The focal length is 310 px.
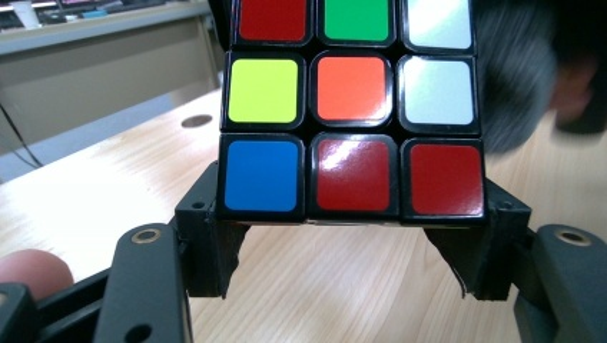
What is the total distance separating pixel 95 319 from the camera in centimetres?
6.1

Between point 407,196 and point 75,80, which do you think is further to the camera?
point 75,80

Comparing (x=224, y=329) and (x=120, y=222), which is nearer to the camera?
(x=224, y=329)

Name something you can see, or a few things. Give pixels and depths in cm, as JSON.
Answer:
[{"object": "cube", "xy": [351, 107], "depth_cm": 7.3}, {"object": "table", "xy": [108, 187], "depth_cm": 34.8}]

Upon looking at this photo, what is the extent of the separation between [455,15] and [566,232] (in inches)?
2.19

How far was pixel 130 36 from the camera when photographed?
1.44 metres

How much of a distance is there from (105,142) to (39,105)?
1.09 metres

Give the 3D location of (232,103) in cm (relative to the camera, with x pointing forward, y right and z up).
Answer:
(7.3, -1.7, 1.6)

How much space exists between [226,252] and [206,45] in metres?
1.93

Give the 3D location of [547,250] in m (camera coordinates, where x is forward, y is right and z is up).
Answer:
(0.061, 0.048, -0.016)

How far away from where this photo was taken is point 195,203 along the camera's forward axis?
75mm

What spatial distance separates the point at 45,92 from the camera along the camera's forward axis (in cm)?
122.2

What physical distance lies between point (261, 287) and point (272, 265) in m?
0.02

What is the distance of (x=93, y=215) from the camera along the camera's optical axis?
30.9cm

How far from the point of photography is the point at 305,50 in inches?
2.97

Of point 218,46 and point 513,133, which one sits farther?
point 218,46

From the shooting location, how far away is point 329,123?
7.3 centimetres

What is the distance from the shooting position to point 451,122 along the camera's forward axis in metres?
0.07
